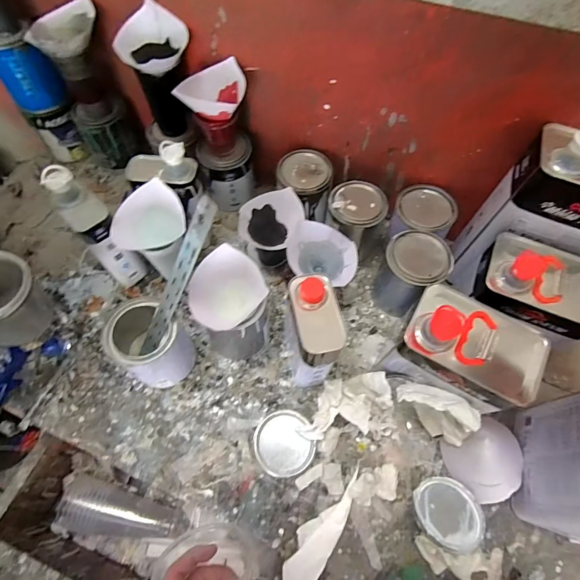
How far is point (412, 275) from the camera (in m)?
0.602
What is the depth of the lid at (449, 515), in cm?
52.2
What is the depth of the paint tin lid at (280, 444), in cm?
57.1
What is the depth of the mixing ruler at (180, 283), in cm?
50.7
